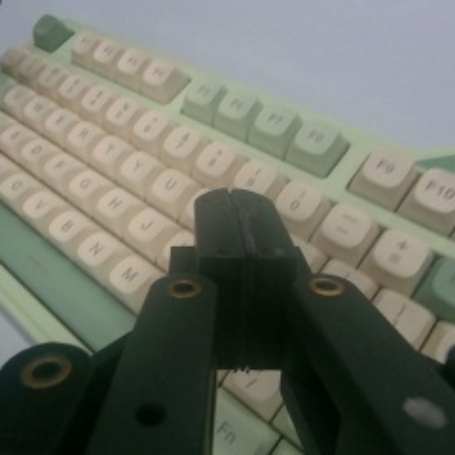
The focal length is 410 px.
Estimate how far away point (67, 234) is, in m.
0.163
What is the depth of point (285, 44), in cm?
25.3
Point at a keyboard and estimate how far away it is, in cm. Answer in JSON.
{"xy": [52, 175], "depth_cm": 18.2}
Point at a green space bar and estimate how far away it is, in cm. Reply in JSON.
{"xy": [90, 311], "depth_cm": 14.6}
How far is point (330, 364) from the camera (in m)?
0.059
